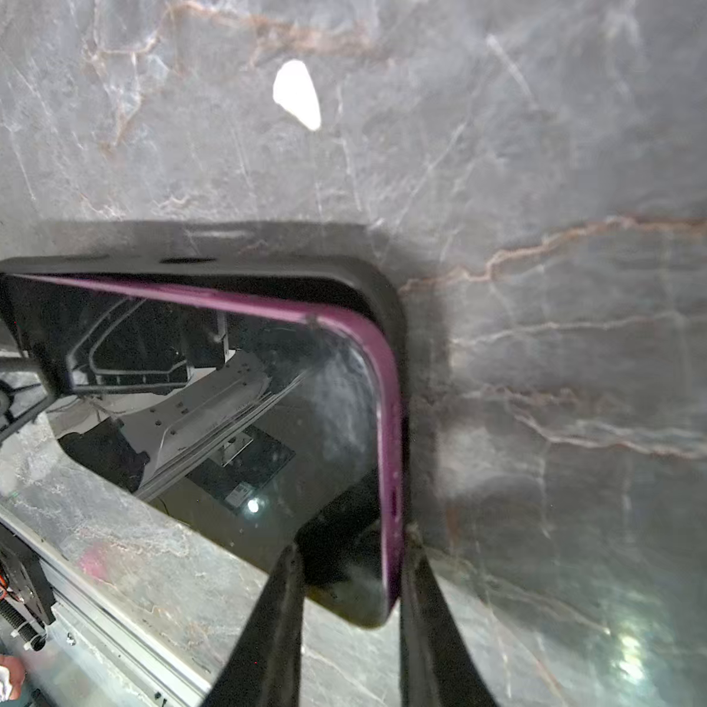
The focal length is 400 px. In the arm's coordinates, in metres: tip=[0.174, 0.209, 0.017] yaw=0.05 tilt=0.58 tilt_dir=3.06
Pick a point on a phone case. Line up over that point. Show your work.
Phone case: at (379, 287)
Where the gripper would land: (345, 565)
Error right in the picture ~ 0.002 m
Error up in the picture ~ 0.062 m
Picture right, in the arm's axes = (cos(yaw), sin(yaw)) = (cos(0.05), sin(0.05)) = (0.999, 0.050)
Picture up, in the arm's axes = (-sin(yaw), cos(yaw)) = (-0.050, 0.999)
Move = error right * picture right + error up * picture up = 0.002 * (0.999, 0.050) + 0.062 * (-0.050, 0.999) = (-0.001, 0.062) m
Target = tip + move = (0.174, 0.209) + (-0.001, 0.062) = (0.173, 0.271) m
Distance to move = sqrt((-0.001)**2 + 0.062**2) = 0.062 m
Lined up to begin with (within 0.02 m)? 0.062 >= 0.02, so no
